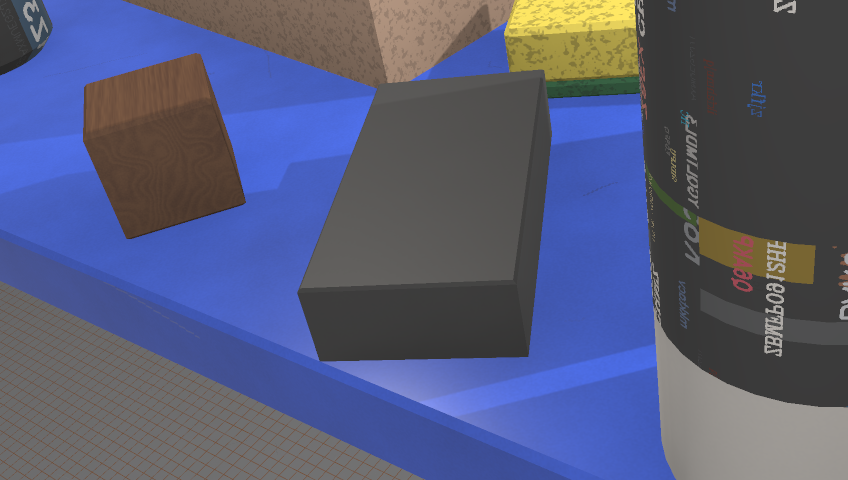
Give me the range from the camera to the box located at <435, 224>. In metres, please. A rough figure will do.
Answer: 0.25 metres
Give me the range from the camera to the cube located at <161, 146>. In metres, please. A rough figure will do.
Answer: 0.31 metres
Give me the range from the camera to the surface at <752, 265>. In metres, please. A rough figure will do.
Answer: 0.15 metres
Give me the range from the camera to the surface at <257, 396>. In metres, please. A rough figure will do.
Answer: 0.29 metres
